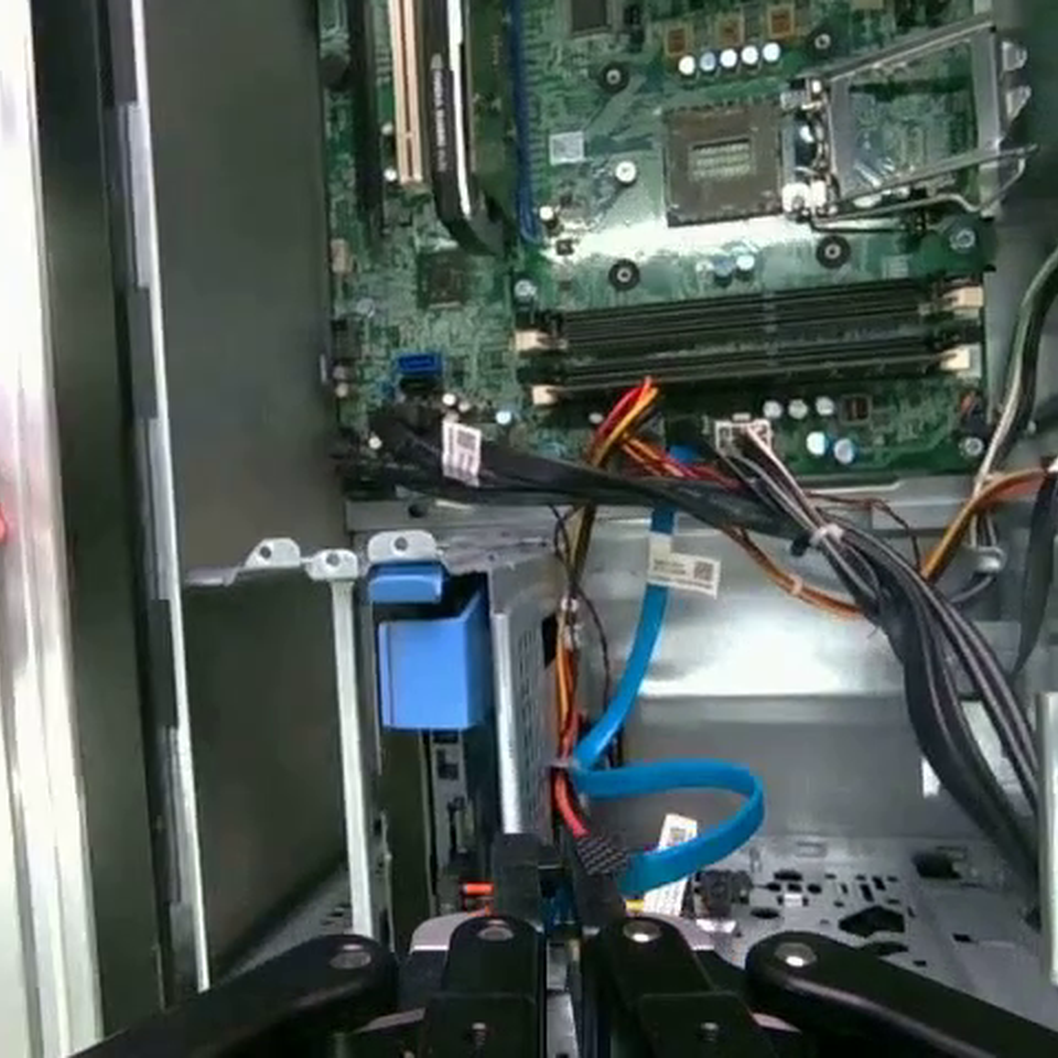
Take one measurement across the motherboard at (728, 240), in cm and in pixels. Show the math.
Actual span: about 24.7 cm
Endpoints: (331, 240), (992, 240)
Span in the image = 992 - 331 = 661 px
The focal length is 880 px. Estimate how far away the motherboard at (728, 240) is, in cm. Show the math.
Distance from the camera = focal length * actual span / span in the image = 880 * 24.7 / 661 = 32.9 cm
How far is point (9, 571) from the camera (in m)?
0.427
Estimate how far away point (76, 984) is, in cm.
42.8
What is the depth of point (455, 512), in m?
0.360
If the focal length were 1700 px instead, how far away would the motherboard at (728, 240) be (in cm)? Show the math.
Distance from the camera = focal length * actual span / span in the image = 1700 * 24.7 / 661 = 63.5 cm
